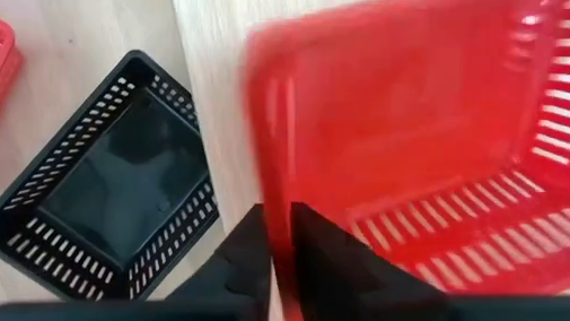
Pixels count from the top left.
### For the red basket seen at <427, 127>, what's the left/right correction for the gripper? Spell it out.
Seven centimetres right.

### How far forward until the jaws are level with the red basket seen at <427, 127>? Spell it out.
Seven centimetres.

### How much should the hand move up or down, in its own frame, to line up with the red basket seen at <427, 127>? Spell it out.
One centimetre up.

